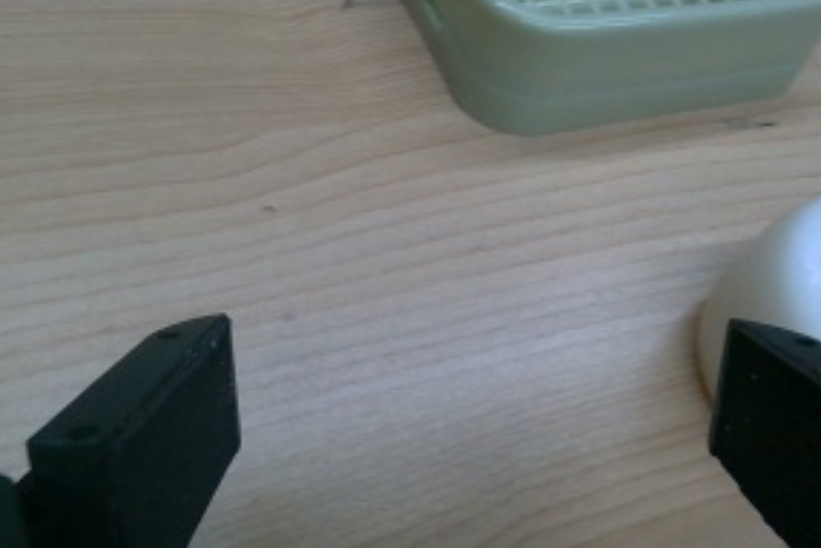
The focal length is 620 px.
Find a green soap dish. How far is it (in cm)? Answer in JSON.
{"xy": [566, 50], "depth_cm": 15.6}
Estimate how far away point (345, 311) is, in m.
0.141
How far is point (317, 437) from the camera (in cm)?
12.6
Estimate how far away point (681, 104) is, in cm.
18.7
